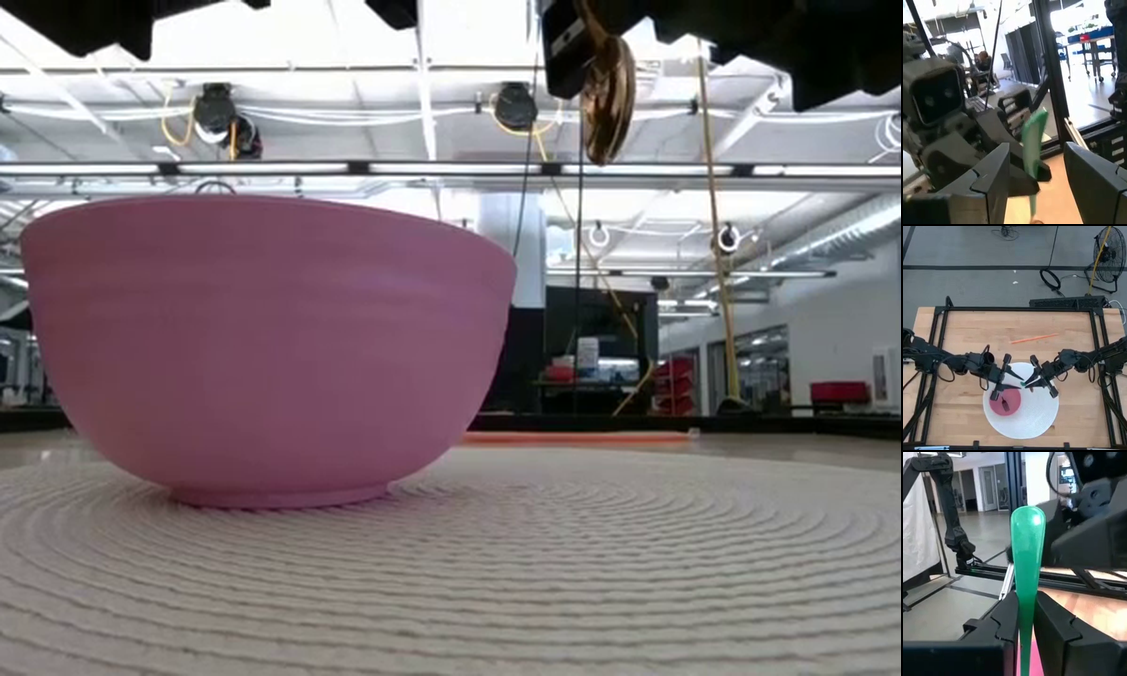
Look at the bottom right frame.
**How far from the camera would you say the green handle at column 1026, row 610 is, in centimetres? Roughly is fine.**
10 centimetres

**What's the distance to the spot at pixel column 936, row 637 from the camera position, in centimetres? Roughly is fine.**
166 centimetres

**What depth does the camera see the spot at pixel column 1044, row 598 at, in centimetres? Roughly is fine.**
9 centimetres

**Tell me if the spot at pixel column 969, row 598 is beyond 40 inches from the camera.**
Yes

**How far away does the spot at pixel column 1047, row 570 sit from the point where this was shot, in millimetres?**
716 millimetres

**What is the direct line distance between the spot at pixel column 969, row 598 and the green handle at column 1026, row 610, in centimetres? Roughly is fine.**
221 centimetres

